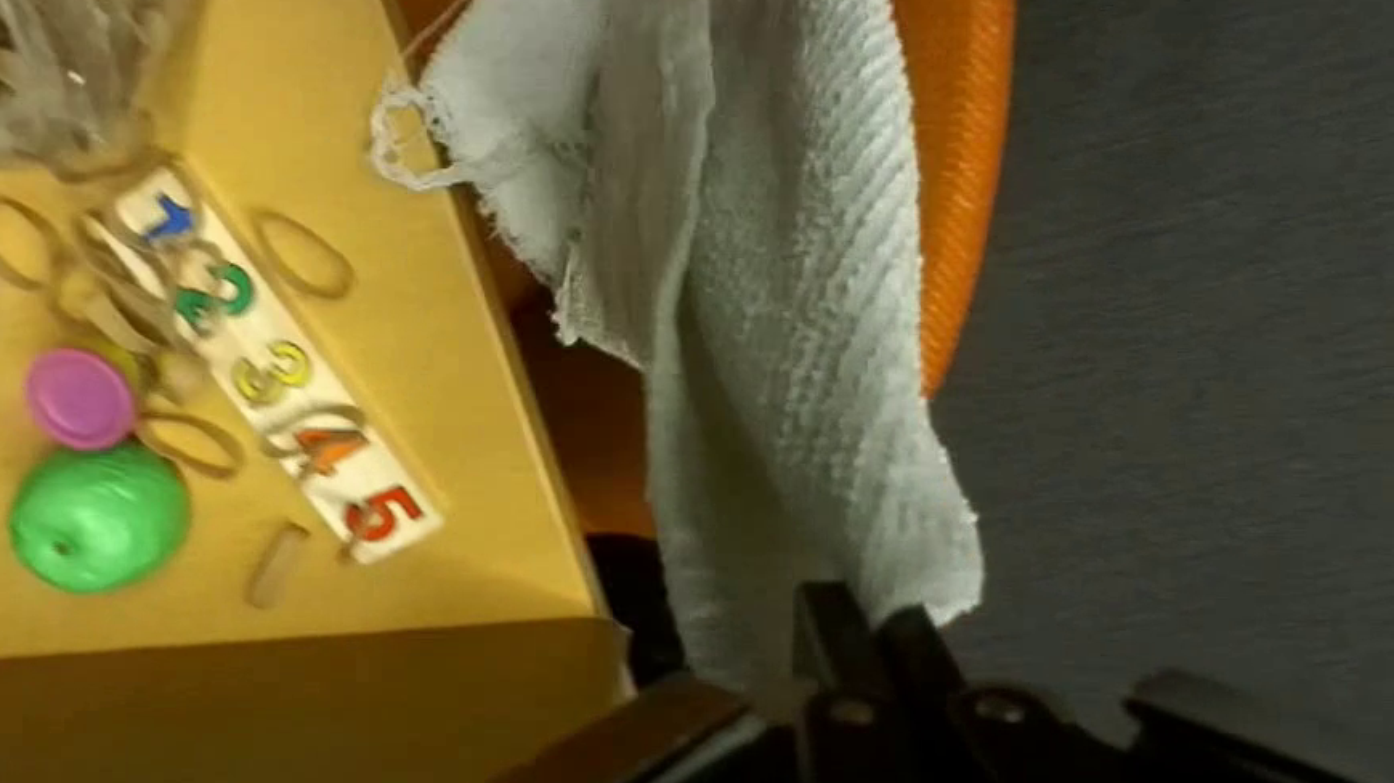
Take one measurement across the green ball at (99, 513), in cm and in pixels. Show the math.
True size ≈ 6.8 cm
Edge pixels: (92, 452), (108, 589)
Apparent size = √((108 - 92)² + (589 - 452)²) = 138 px
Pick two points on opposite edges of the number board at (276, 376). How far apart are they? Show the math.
True size ≈ 21.3 cm
Edge pixels: (133, 188), (406, 546)
Apparent size = √((406 - 133)² + (546 - 188)²) = 450 px
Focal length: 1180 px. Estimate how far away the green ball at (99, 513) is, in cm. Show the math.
Depth = focal length × true size / apparent size = 1180 × 6.8 / 138 = 58.1 cm
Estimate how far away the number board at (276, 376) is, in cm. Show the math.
Depth = focal length × true size / apparent size = 1180 × 21.3 / 450 = 55.9 cm
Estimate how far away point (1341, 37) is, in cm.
119.8
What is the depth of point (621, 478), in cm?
69.2
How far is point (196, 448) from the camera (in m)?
0.608
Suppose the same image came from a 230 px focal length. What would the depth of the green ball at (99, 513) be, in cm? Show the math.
Depth = focal length × true size / apparent size = 230 × 6.8 / 138 = 11.3 cm
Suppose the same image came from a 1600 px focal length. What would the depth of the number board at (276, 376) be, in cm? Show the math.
Depth = focal length × true size / apparent size = 1600 × 21.3 / 450 = 75.7 cm
